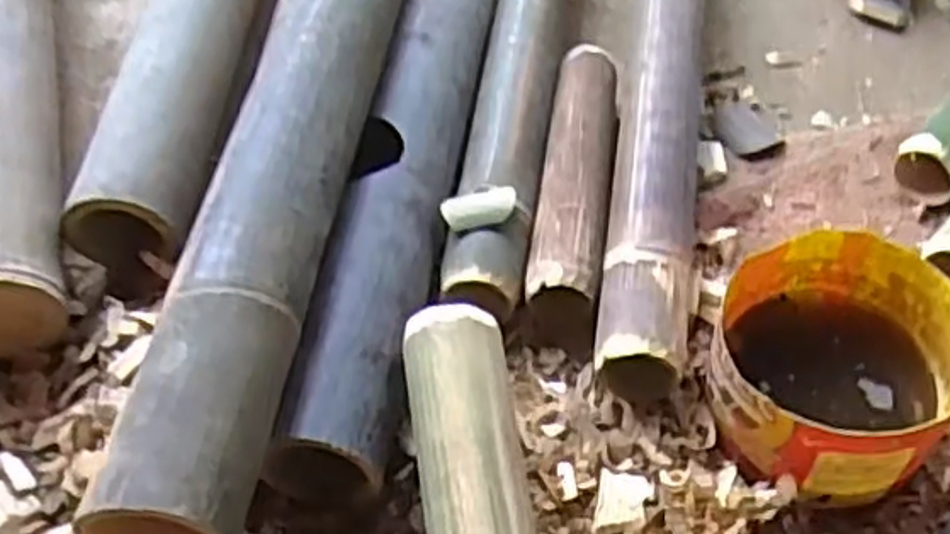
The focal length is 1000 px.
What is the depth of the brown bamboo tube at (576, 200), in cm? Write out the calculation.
Opposite edges: (590, 45), (554, 346)
Actual size ≈ 22.0 cm
Size in the image = √((590 − 554)² + (346 − 45)²) = 303 px
Depth = focal length × actual size ÷ size in the image = 1000 × 22.0 ÷ 303 = 72.6 cm
